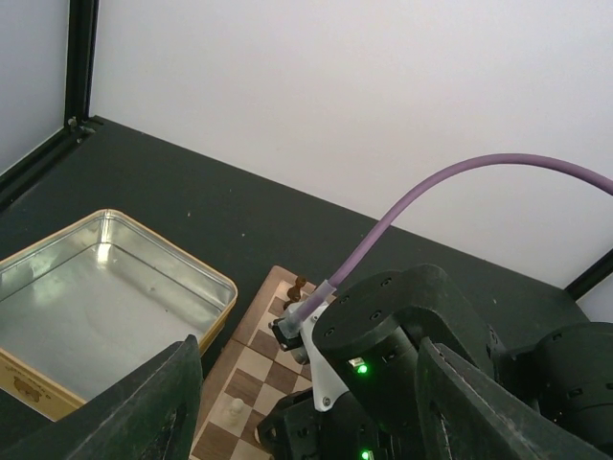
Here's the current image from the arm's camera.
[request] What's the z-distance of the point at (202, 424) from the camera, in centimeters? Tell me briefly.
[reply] The depth of the point at (202, 424) is 32.2 centimeters.
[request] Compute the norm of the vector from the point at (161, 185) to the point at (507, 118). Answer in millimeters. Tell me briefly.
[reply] Going straight from the point at (161, 185) to the point at (507, 118) covers 626 millimeters.
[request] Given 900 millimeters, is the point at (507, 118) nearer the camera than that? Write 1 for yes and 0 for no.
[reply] 1
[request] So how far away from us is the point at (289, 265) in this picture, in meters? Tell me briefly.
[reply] The distance from the camera to the point at (289, 265) is 0.565 meters.
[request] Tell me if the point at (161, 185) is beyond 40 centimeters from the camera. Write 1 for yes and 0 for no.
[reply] 1
